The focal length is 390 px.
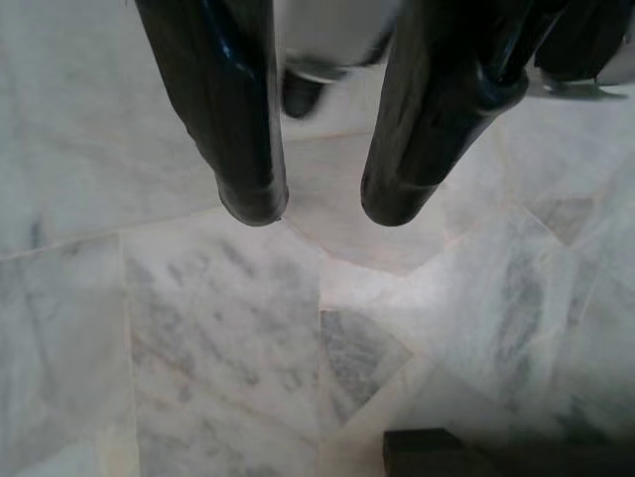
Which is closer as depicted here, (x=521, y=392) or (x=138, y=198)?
(x=138, y=198)

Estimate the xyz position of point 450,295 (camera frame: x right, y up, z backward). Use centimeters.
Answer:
(23.1, -10.4, -70.3)

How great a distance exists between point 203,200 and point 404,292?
0.371m

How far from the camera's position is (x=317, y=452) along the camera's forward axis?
0.712 m

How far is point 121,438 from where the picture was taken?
66.5cm

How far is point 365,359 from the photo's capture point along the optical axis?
2.290ft

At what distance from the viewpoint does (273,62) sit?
0.061m

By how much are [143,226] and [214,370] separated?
266 millimetres

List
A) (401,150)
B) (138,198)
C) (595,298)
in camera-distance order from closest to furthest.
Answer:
(401,150), (138,198), (595,298)

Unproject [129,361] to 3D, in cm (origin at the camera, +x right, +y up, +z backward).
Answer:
(-31.5, -20.4, -64.8)

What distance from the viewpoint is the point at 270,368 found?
2.227 ft

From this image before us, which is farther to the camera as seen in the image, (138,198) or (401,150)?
(138,198)

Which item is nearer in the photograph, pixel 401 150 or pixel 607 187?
pixel 401 150

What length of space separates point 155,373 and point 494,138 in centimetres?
69.4

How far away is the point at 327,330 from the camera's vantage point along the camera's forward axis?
0.682 metres

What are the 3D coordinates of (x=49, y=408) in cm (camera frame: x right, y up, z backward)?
(-44.3, -27.9, -64.4)

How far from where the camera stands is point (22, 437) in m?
0.645

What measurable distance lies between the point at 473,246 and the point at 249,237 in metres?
0.388

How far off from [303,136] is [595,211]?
1.801ft

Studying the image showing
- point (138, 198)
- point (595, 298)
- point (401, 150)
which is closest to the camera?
point (401, 150)

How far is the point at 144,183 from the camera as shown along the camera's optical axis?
2.007 ft

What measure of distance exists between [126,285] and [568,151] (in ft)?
2.570

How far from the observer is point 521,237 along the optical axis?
2.312 feet
